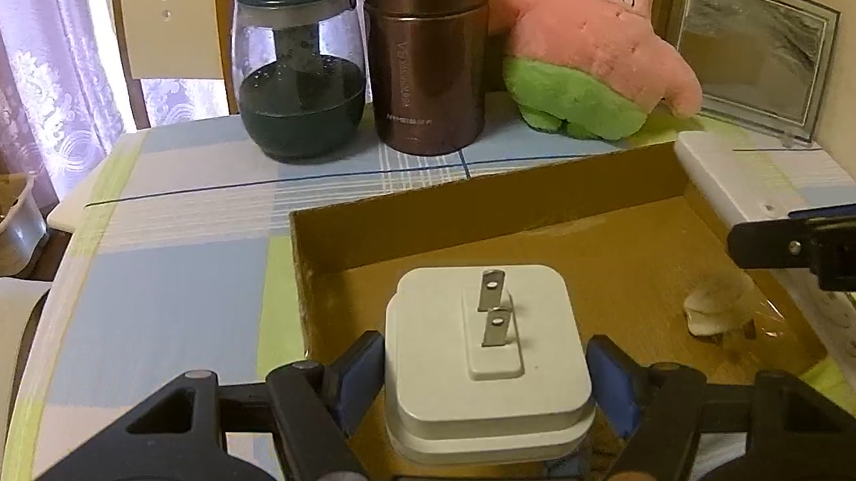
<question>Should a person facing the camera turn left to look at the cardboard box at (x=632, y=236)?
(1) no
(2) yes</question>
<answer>2</answer>
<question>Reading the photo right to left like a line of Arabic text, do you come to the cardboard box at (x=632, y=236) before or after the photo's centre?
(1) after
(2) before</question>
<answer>2</answer>
